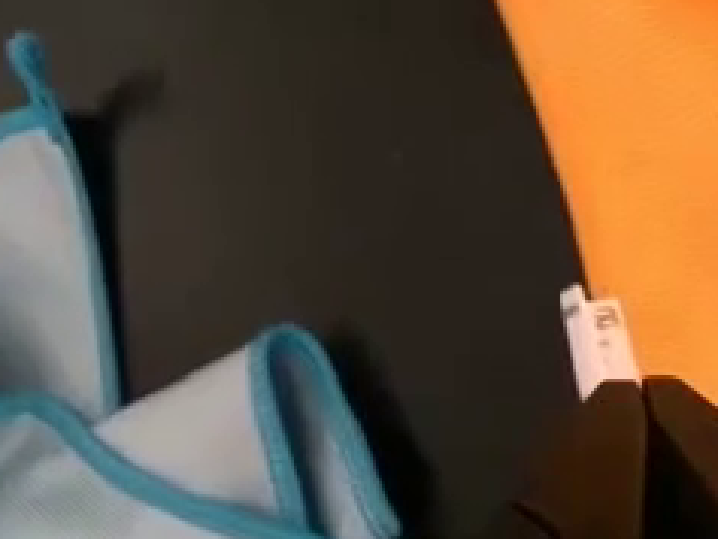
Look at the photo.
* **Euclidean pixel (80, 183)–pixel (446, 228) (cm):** 10.7
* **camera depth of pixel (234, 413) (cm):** 23.6
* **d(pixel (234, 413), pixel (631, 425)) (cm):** 15.9
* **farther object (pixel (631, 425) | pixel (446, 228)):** pixel (446, 228)
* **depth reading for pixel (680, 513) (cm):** 7.9
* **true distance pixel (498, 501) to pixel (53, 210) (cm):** 14.6
